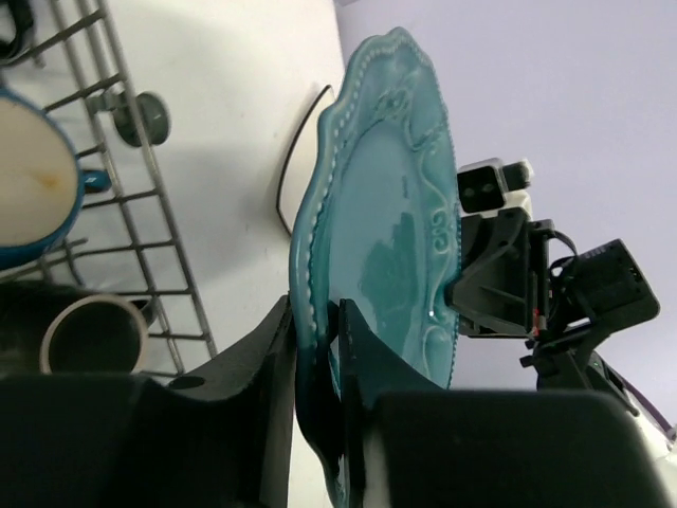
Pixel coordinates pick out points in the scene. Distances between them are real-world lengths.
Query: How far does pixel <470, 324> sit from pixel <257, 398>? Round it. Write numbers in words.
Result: Twenty-six centimetres.
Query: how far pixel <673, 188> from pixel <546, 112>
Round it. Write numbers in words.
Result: Eighteen centimetres.
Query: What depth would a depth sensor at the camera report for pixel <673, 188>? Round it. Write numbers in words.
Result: Fifty-two centimetres.
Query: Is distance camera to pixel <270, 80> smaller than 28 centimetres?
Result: No.
